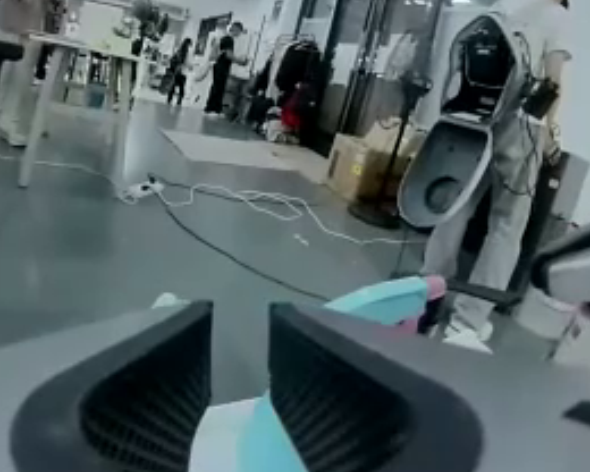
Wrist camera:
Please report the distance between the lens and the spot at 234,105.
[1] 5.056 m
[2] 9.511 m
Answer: [1] 5.056 m
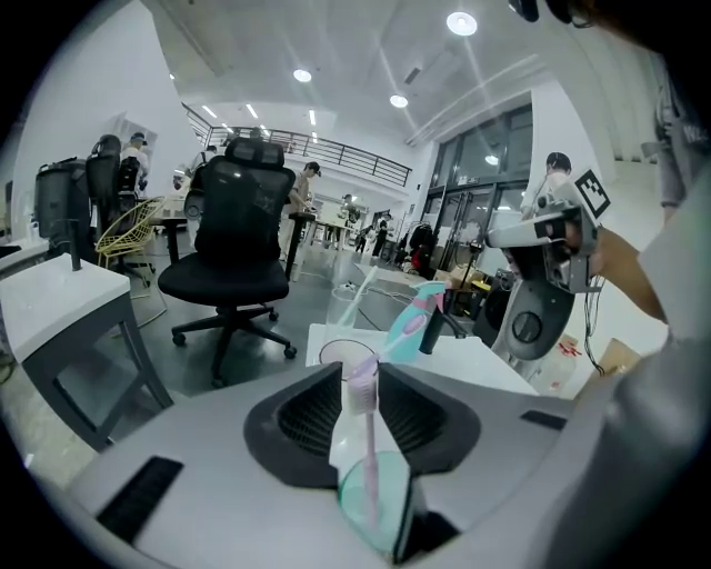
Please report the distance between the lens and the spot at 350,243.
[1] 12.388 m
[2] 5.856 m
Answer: [2] 5.856 m
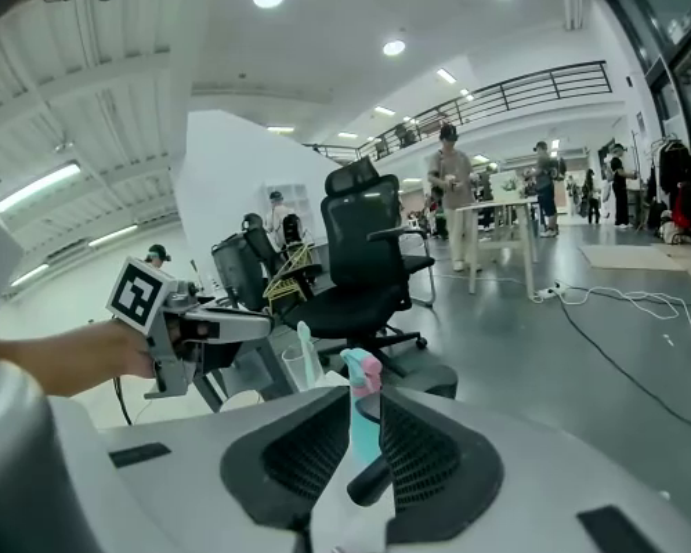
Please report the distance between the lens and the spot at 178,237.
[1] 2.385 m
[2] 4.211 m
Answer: [2] 4.211 m
